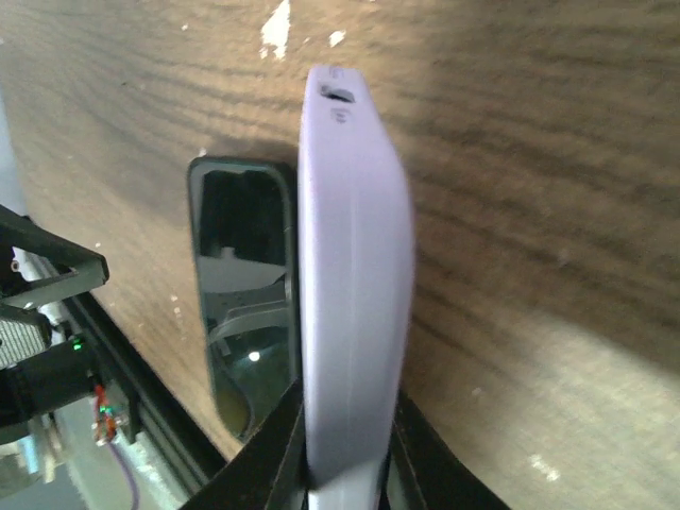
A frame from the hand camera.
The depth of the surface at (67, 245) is 20.9 cm.
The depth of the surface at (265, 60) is 15.9 cm.
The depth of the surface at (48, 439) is 75.1 cm.
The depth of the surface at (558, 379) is 10.9 cm.
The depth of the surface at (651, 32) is 8.1 cm.
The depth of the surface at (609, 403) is 10.2 cm.
